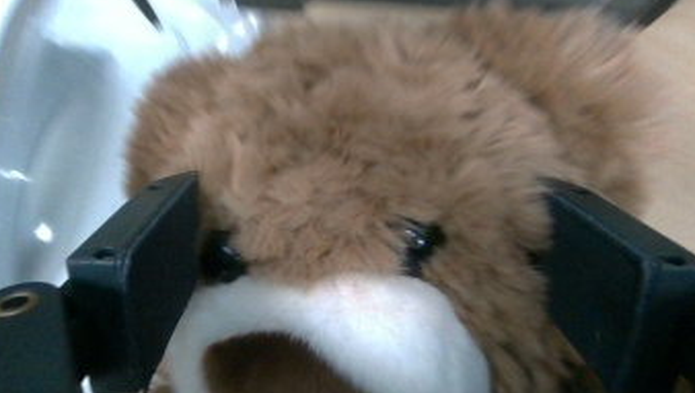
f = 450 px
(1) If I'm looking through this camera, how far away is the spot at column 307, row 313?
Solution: About 7.0 centimeters
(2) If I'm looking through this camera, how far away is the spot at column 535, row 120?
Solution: About 8.3 centimeters
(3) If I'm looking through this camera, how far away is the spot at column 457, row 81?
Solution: About 8.4 centimeters
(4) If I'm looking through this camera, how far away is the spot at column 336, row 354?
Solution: About 6.7 centimeters
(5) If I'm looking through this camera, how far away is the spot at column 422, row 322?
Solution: About 6.8 centimeters
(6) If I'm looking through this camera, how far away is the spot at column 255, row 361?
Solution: About 6.9 centimeters
